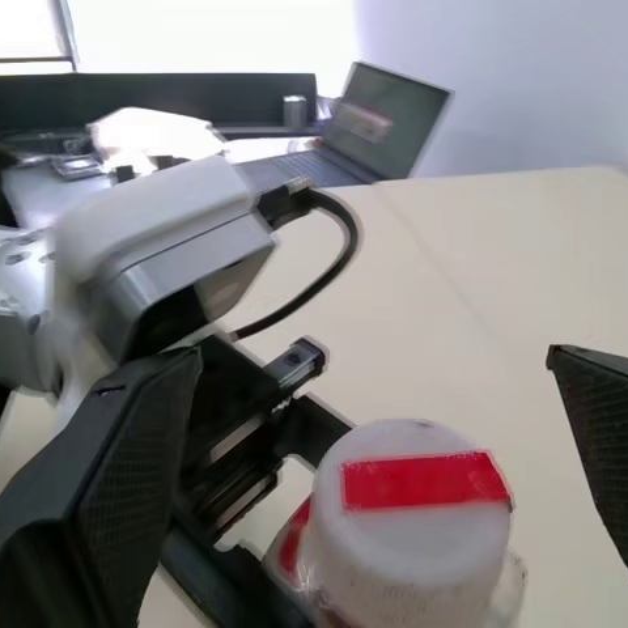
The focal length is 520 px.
(1) What is the maximum extent of the red label strip located at 455,478, in cm? A rough figure will do. Spell it out.
Solution: Three centimetres
